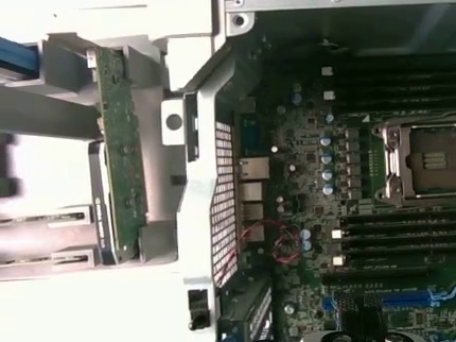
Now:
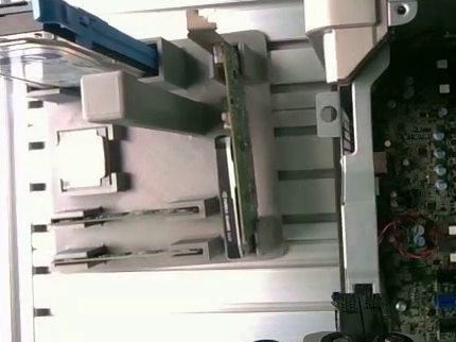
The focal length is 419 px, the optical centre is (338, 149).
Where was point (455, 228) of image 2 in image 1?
[338, 232]
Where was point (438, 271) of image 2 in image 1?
[325, 274]
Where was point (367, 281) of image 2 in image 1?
[202, 288]
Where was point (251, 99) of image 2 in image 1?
[140, 103]
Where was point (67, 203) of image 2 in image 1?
out of view
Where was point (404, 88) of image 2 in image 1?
[293, 94]
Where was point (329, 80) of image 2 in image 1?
[172, 88]
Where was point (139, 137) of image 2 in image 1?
[25, 141]
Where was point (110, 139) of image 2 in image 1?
out of view
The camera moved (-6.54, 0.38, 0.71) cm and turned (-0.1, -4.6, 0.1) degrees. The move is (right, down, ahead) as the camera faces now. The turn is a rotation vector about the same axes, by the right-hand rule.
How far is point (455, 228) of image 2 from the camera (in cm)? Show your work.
Match in image 1: (338, 232)
Lens distortion: small
Without the rotation = (338, 232) rotated by (0.1, 4.6, -0.1) degrees = (372, 231)
Shift in x = 372 - 455 = -83 px
Pixels from centre = 372 - 338 = 34 px
Depth = (focal length * move right - pixels from centre * move ahead) / shift = (419 * (-6.54) - 34 * 0.71) / (-83) = (-2740.26 - 24.14) / (-83) = -2764.4 / (-83) = 33.3 cm
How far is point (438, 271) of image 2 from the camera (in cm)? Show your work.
Match in image 1: (325, 274)
Lens distortion: small
Without the rotation = (325, 274) rotated by (0.1, 4.6, -0.1) degrees = (359, 273)
Shift in x = 359 - 438 = -79 px
Pixels from centre = 359 - 338 = 21 px
Depth = (focal length * move right - pixels from centre * move ahead) / shift = (419 * (-6.54) - 21 * 0.71) / (-79) = (-2740.26 - 14.91) / (-79) = -2755.17 / (-79) = 34.9 cm
